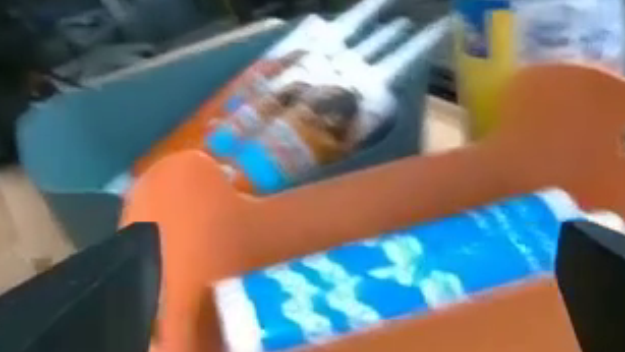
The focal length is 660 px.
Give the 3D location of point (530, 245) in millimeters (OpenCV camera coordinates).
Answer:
(121, 38, 371)

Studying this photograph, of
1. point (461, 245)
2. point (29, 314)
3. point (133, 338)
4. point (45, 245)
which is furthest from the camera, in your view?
point (45, 245)

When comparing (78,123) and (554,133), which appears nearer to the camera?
(554,133)

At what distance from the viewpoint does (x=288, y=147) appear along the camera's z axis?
45.7cm

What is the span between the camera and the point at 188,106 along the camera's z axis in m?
0.56

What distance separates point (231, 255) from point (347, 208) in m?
0.08

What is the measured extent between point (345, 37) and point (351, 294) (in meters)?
0.25

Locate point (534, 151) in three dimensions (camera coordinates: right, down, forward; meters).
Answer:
(0.145, -0.017, 0.434)

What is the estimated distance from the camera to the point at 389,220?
1.436ft

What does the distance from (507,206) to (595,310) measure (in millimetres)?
330

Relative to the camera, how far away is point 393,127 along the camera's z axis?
0.47 metres

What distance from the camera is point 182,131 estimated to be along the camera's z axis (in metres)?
0.51

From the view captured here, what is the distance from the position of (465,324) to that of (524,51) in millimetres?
235

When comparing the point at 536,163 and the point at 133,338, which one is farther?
the point at 536,163

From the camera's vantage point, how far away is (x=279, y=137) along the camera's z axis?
1.501 feet

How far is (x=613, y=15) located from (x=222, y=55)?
0.990 feet

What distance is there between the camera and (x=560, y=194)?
41.6 centimetres

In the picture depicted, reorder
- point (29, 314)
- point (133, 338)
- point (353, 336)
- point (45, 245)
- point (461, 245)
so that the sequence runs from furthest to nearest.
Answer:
point (45, 245)
point (461, 245)
point (353, 336)
point (133, 338)
point (29, 314)

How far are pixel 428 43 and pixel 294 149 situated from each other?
0.13 meters

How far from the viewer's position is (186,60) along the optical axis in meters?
0.55

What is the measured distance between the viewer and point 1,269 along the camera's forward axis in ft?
1.86

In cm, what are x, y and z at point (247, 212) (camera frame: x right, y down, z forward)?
(-4.1, 2.2, 42.0)

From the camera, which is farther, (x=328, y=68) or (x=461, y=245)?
(x=328, y=68)
